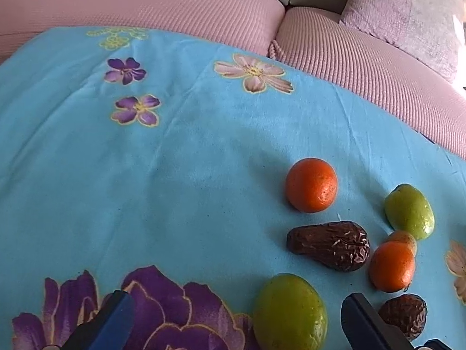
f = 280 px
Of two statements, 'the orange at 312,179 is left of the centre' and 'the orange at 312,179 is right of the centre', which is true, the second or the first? the second
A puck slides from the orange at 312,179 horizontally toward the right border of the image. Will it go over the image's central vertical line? no
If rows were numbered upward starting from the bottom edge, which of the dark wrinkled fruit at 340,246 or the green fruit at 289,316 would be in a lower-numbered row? the green fruit
